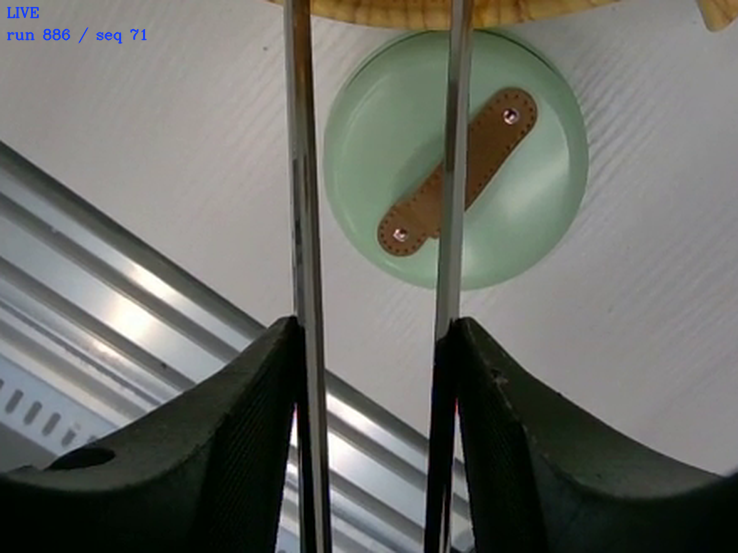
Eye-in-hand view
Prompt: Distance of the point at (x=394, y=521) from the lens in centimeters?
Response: ~36.5 centimeters

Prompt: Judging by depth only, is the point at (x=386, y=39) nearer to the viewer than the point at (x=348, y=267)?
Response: Yes

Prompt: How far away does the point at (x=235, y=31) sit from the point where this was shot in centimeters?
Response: ~26.0 centimeters

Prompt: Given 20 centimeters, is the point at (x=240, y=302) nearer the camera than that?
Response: No

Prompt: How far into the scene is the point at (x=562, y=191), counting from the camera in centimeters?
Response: ~25.6 centimeters

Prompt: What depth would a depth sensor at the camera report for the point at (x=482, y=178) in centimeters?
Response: ~24.3 centimeters

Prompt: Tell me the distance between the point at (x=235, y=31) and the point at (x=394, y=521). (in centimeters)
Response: ~26.4 centimeters

